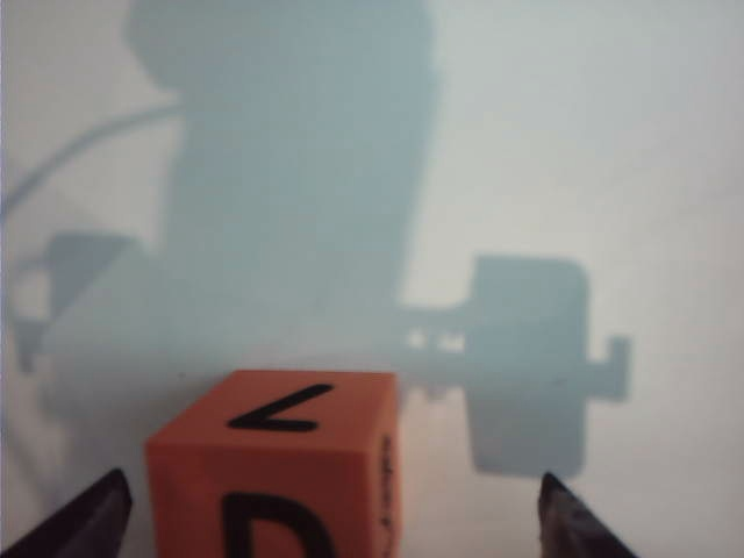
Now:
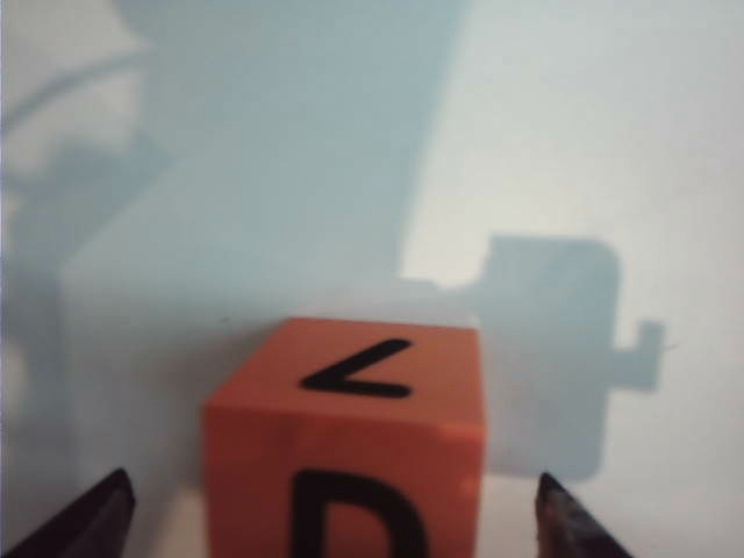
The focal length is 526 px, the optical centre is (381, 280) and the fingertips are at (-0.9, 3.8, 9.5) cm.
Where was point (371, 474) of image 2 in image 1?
[283, 494]
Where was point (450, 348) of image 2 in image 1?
[362, 389]
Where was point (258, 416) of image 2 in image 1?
[190, 450]
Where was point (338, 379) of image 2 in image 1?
[261, 419]
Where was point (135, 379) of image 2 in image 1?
[106, 427]
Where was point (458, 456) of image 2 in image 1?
[350, 477]
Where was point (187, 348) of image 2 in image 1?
[150, 399]
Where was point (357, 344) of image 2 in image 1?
[284, 390]
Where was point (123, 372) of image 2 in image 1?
[96, 421]
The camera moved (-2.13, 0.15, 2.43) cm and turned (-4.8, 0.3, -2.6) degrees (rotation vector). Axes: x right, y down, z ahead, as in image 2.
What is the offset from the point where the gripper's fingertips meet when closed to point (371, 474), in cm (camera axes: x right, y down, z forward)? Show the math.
Match in image 1: (283, 494)
Lens distortion: small
With the camera's turn undone = (283, 494) rotated by (4.8, -0.3, 2.6) degrees = (275, 440)
Disparity in x = 275 - 371 = -96 px
Pixels from centre = 275 - 381 = -106 px
Depth = (focal length × move right - pixels from centre × move ahead) / disparity = (526 × (-2.13) - (-106) × 2.43) / (-96) = (-1120.38 - (-257.58)) / (-96) = -862.8 / (-96) = 9.0 cm
Right of the camera = (x - centre x) × depth / focal length = (371 - 381) × 9.0 / 526 = -0.2 cm
Down from the camera = (y - centre y) × depth / focal length = (474 - 280) × 9.0 / 526 = 3.3 cm
From the fingertips = (right, down, depth) - fingertips = (-0.2, 3.3, 9.0) - (-0.9, 3.8, 9.5) = (0.7, -0.5, -0.5) cm
Between the fingers? yes
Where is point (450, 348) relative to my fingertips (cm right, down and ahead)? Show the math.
Match in image 1: (362, 389)
Lens distortion: small
With the camera's turn undone = (362, 389) rotated by (4.8, -0.3, 2.6) degrees = (356, 343)
Disparity in x = 356 - 450 = -94 px
Pixels from centre = 356 - 381 = -25 px
Depth = (focal length × move right - pixels from centre × move ahead) / disparity = (526 × (-2.13) - (-25) × 2.43) / (-94) = (-1120.38 - (-60.75)) / (-94) = -1059.63 / (-94) = 11.3 cm
Right of the camera = (x - centre x) × depth / focal length = (450 - 381) × 11.3 / 526 = 1.5 cm
Down from the camera = (y - centre y) × depth / focal length = (348 - 280) × 11.3 / 526 = 1.5 cm
From the fingertips = (right, down, depth) - fingertips = (1.5, 1.5, 11.3) - (-0.9, 3.8, 9.5) = (2.4, -2.3, 1.8) cm
Between the fingers? no
